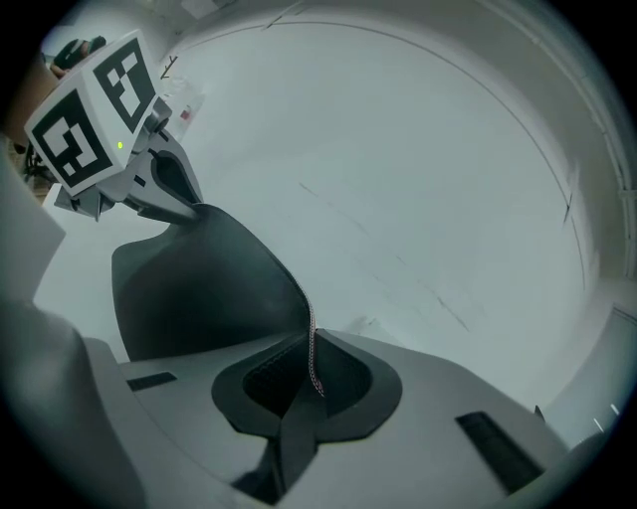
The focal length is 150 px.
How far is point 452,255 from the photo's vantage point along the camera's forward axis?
443mm

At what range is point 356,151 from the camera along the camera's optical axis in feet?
1.573

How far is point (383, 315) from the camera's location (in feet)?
1.744

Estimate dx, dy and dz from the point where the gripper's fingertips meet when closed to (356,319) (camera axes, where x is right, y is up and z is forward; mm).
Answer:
(161, -209, 452)

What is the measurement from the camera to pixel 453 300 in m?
0.456

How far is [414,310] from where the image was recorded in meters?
0.501

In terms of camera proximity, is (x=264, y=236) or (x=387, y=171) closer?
(x=387, y=171)

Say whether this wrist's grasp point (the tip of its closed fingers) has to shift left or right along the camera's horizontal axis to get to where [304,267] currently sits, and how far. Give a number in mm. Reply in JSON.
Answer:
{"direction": "left", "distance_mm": 48}

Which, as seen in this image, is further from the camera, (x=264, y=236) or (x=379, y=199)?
(x=264, y=236)

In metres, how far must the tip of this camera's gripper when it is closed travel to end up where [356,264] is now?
0.457

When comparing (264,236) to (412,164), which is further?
(264,236)

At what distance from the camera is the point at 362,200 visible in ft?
1.654

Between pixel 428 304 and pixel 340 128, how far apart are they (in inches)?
29.82

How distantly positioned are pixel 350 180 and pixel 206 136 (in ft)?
3.014

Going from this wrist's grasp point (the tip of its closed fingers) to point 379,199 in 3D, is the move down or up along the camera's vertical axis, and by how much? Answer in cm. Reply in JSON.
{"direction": "up", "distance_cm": 24.5}

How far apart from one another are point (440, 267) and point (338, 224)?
0.413 m

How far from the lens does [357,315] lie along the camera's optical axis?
0.556m

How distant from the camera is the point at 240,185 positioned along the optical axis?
2.024 ft

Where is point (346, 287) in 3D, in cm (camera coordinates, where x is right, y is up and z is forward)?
(10.9, -12.9, 55.6)

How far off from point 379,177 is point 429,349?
0.734 meters

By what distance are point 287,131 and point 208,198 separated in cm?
52.7

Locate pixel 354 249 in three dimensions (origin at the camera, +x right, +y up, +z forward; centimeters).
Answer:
(13.3, 1.7, 53.3)

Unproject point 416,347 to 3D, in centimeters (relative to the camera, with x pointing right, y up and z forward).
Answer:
(41.7, -39.7, 50.7)

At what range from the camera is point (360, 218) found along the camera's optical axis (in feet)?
1.689

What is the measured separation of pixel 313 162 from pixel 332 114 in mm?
226
